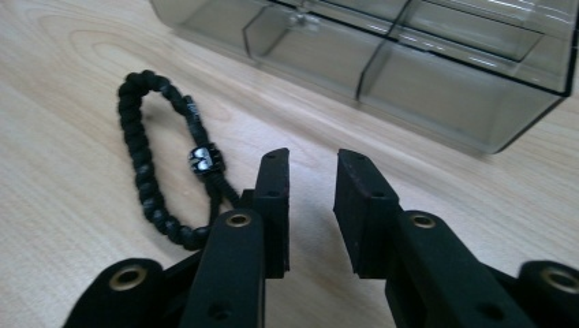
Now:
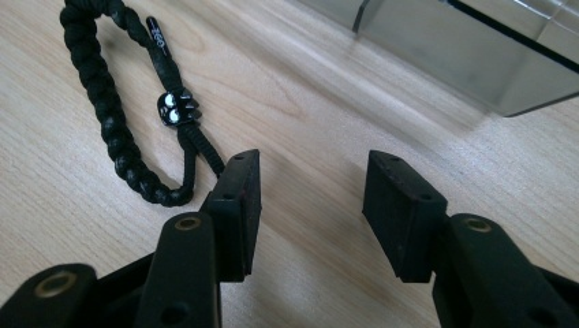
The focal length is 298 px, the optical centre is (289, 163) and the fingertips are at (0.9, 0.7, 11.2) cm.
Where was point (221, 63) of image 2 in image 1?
[245, 129]
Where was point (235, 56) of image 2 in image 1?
[257, 124]
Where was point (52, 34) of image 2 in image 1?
[101, 112]
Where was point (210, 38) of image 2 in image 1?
[236, 112]
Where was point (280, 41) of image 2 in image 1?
[295, 112]
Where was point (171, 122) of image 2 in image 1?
[200, 170]
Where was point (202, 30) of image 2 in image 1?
[229, 106]
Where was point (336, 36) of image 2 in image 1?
[341, 107]
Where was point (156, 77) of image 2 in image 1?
[188, 139]
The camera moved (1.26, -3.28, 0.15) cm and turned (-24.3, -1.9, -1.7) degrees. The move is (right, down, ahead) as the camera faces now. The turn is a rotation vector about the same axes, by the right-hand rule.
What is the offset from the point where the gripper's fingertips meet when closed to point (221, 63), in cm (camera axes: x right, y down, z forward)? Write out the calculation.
Match in image 1: (245, 129)
Lens distortion: small
Corrected for the turn = (245, 129) rotated by (24.3, 1.9, 1.7) degrees = (252, -16)
Disparity in y = -16 - 63 = -79 px
Pixels from centre = -16 - 163 = -179 px
Depth = (focal length * move down - pixels from centre * move ahead) / disparity = (298 * (-3.28) - (-179) * 0.15) / (-79) = (-977.44 - (-26.85)) / (-79) = -950.59 / (-79) = 12.0 cm
Right of the camera = (x - centre x) * depth / focal length = (221 - 289) * 12.0 / 298 = -2.7 cm
Down from the camera = (y - centre y) * depth / focal length = (63 - 163) * 12.0 / 298 = -4.0 cm
Offset = (right, down, depth) - fingertips = (-2.7, -4.0, 12.0) - (0.9, 0.7, 11.2) = (-3.6, -4.7, 0.8) cm
Between the fingers? no
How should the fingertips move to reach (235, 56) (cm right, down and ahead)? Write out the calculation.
Match in image 1: (257, 124)
Lens distortion: small
Corrected for the turn = (257, 124) rotated by (24.3, 1.9, 1.7) degrees = (266, -22)
Disparity in y = -22 - 56 = -78 px
Pixels from centre = -22 - 163 = -185 px
Depth = (focal length * move down - pixels from centre * move ahead) / disparity = (298 * (-3.28) - (-185) * 0.15) / (-78) = (-977.44 - (-27.75)) / (-78) = -949.69 / (-78) = 12.2 cm
Right of the camera = (x - centre x) * depth / focal length = (235 - 289) * 12.2 / 298 = -2.2 cm
Down from the camera = (y - centre y) * depth / focal length = (56 - 163) * 12.2 / 298 = -4.4 cm
Offset = (right, down, depth) - fingertips = (-2.2, -4.4, 12.2) - (0.9, 0.7, 11.2) = (-3.1, -5.1, 1.0) cm
Between the fingers? no
